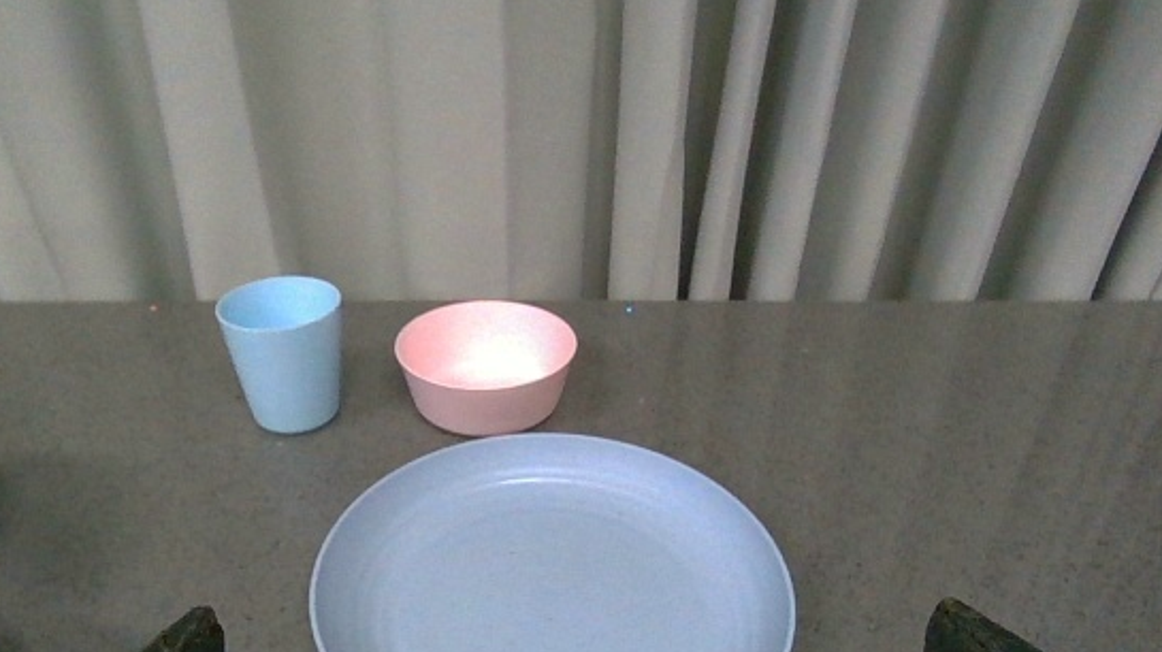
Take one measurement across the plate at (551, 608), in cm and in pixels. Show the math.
True size ≈ 22.0 cm
Edges: (310, 611), (794, 611)
Size in the image = 794 - 310 = 484 px
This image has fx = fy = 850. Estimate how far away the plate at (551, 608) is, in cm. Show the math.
Depth = focal length × true size / size in the image = 850 × 22.0 / 484 = 38.6 cm
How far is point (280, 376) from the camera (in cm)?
53.0
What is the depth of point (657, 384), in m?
0.617
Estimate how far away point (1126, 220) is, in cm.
69.3
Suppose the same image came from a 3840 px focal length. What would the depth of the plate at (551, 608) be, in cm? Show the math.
Depth = focal length × true size / size in the image = 3840 × 22.0 / 484 = 174.5 cm
